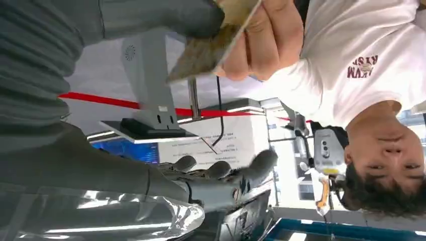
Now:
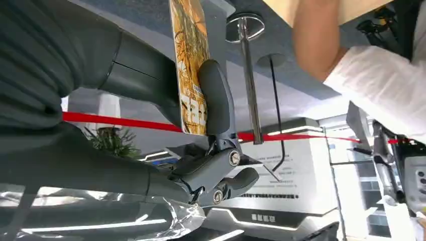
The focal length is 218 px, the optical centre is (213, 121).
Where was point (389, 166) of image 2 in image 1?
[305, 139]
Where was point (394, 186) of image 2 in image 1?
[307, 154]
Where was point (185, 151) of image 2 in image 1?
[121, 125]
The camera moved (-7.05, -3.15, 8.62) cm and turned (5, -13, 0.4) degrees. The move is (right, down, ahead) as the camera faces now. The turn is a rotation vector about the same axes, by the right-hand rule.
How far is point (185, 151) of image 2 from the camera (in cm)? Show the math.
In image 1: (121, 125)
Lens distortion: small
With the camera's turn undone = (121, 125) rotated by (-5, 13, -0.4) degrees = (175, 144)
Shift in x = 175 − 185 = -10 px
Pixels from centre = 175 − 213 = -38 px
Depth = (focal length × move right − pixels from centre × move ahead) / shift = (218 × (-7.05) − (-38) × 8.62) / (-10) = (-1536.9 − (-327.56)) / (-10) = -1209.34 / (-10) = 120.9 cm
